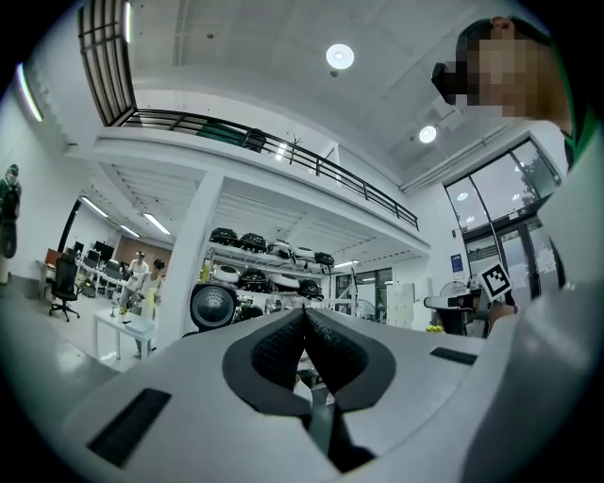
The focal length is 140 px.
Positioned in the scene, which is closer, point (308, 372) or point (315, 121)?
point (308, 372)

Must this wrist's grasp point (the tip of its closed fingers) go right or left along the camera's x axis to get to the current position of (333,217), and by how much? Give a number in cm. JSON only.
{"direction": "right", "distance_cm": 48.2}

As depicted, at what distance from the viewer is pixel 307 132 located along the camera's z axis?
3446mm

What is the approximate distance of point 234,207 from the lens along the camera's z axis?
260.5 cm

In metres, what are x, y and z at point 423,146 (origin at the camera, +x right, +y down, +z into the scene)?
(4.104, -3.215, 3.492)

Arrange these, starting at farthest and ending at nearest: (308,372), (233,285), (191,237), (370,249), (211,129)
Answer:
1. (370,249)
2. (211,129)
3. (308,372)
4. (233,285)
5. (191,237)

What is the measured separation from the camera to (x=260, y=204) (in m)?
2.493

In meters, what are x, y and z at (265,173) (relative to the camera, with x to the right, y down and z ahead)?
(-0.497, -0.888, 1.747)

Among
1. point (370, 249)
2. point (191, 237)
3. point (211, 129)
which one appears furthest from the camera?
point (370, 249)

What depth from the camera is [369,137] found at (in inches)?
146.71

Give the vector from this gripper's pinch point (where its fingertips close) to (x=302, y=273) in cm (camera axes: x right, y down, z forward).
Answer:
(-2.4, 50.4, 226.2)

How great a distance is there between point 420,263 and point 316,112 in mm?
5408

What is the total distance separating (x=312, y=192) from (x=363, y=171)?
268.1cm

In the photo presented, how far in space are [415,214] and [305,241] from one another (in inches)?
161.06

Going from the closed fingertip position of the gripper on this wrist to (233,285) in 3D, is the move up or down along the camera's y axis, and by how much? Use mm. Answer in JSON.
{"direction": "down", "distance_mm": 418}

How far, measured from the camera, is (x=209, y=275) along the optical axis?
1304 millimetres

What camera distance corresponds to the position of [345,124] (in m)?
3.421

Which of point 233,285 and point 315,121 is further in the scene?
point 315,121

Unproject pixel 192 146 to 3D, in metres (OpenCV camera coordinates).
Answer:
(-1.394, -1.176, 1.324)

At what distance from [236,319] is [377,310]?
17.865 ft

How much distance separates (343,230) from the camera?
321.9 cm

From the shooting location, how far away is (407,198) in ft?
15.378

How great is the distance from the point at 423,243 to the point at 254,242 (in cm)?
451.8

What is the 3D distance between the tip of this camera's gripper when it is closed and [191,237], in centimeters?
150.3

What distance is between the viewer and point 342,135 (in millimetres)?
3287

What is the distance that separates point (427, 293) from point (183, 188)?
628.5cm
